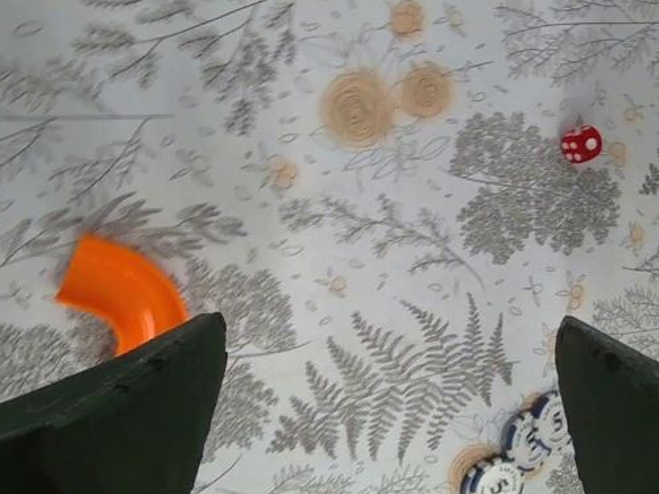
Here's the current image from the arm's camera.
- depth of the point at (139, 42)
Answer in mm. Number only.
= 268
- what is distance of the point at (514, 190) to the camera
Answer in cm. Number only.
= 33.3
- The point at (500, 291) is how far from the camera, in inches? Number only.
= 13.4
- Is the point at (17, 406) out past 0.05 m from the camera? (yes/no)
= Yes
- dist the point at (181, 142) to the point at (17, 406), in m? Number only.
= 0.203
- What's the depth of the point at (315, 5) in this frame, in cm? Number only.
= 28.6
